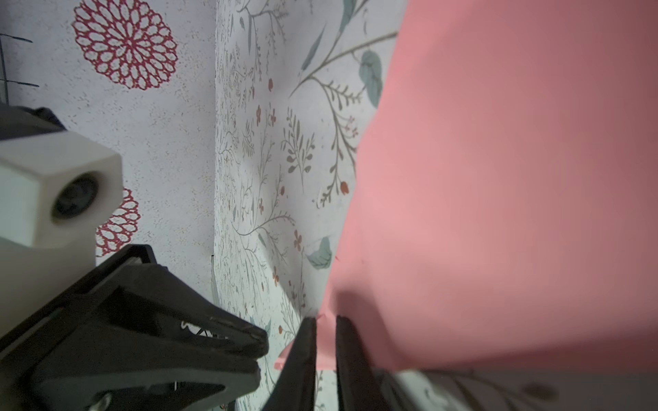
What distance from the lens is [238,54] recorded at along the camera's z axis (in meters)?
0.292

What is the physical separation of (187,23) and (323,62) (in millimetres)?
611

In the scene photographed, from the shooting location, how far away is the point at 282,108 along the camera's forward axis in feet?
0.527

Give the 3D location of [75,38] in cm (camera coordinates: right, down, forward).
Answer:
(-49.5, -29.5, 45.0)

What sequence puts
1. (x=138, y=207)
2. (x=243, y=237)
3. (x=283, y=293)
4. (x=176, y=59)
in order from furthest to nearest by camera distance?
(x=138, y=207)
(x=176, y=59)
(x=243, y=237)
(x=283, y=293)

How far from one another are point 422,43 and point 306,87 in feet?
0.252

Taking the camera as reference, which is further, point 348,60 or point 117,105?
point 117,105

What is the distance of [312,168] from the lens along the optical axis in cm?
12.3

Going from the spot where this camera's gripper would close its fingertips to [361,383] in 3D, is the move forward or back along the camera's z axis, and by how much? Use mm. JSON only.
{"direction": "back", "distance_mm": 33}

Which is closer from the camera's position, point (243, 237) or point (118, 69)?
point (243, 237)

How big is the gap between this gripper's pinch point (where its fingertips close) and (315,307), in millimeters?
30

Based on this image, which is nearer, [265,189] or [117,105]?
[265,189]

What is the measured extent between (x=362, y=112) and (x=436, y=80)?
3.1cm

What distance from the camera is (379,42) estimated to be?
3.10 inches

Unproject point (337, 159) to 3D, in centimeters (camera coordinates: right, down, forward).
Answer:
(0.4, -1.7, 10.3)

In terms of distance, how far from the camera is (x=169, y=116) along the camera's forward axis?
55.5 centimetres

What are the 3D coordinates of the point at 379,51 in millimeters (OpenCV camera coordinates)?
(18, -47, 78)

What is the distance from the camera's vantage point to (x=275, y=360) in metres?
0.184

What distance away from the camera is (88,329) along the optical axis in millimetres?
96

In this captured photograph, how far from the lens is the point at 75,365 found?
0.086m

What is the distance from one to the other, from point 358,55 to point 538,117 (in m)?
0.064

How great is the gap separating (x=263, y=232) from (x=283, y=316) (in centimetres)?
7.1

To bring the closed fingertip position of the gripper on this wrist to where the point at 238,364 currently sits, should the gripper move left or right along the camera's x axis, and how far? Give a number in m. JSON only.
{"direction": "left", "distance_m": 0.040}

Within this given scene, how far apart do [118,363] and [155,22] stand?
0.657 m

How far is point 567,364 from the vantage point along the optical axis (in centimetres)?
4.1

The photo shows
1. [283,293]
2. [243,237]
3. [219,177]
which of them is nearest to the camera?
[283,293]

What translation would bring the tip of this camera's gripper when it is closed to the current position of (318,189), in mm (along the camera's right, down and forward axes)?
(-3, -55, 23)
